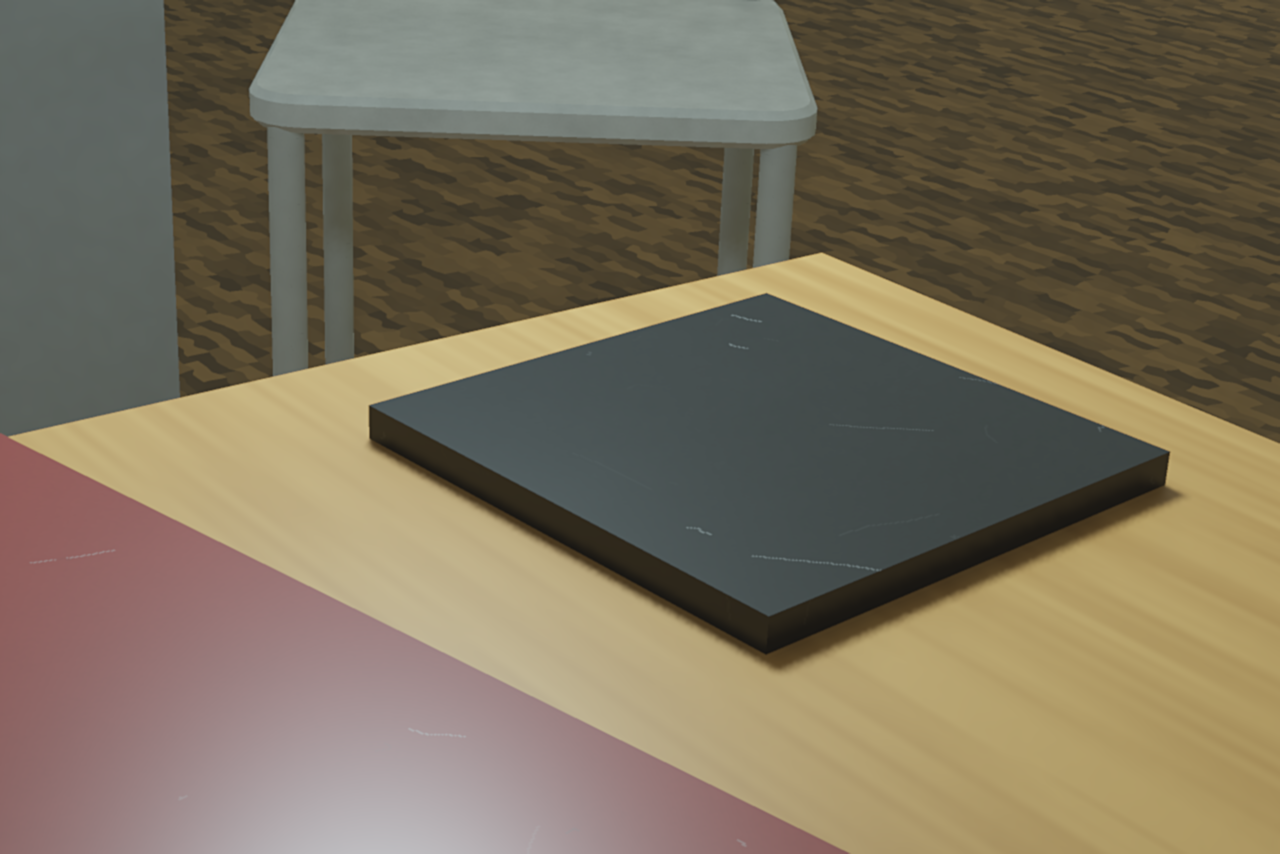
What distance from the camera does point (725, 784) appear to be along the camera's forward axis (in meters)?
0.26

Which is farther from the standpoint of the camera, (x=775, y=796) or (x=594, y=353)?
(x=594, y=353)

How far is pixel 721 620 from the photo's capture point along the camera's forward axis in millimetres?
295

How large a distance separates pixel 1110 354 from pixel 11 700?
2.38m

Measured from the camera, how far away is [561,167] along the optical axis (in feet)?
10.33

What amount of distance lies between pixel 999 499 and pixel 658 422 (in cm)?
5.4

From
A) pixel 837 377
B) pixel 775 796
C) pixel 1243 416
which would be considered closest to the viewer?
pixel 775 796

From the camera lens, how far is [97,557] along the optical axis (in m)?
0.30

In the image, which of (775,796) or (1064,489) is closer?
(775,796)

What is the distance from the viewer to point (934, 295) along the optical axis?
8.941ft

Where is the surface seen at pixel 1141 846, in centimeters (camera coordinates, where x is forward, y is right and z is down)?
(25.3, 5.6, 4.7)

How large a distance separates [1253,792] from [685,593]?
7.7 centimetres

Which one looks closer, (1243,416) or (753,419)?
(753,419)

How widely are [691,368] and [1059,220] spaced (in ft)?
8.94

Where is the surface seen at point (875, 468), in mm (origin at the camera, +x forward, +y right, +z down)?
(332, 35, 6)

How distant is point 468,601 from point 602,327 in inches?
4.16

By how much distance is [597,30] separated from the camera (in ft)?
6.37

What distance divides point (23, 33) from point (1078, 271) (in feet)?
4.77

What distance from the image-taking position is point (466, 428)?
339 mm

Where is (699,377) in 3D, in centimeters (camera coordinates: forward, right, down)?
(36.1, 1.0, -0.8)

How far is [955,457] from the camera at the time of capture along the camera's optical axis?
13.25 inches

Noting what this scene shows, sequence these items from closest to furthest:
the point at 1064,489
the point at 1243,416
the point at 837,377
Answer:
1. the point at 1064,489
2. the point at 837,377
3. the point at 1243,416

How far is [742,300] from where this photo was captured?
396 mm
